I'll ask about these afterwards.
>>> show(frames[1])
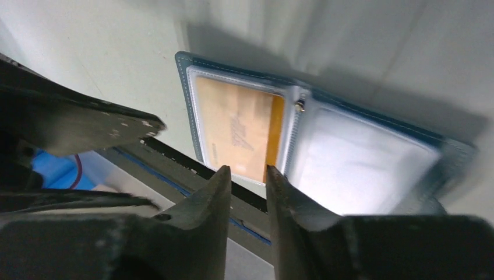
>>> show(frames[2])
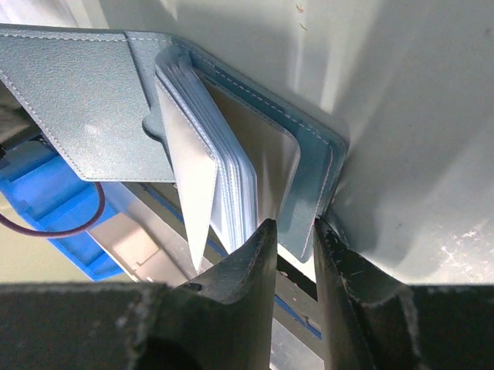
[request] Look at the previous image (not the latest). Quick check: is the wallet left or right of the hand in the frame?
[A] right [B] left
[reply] [A] right
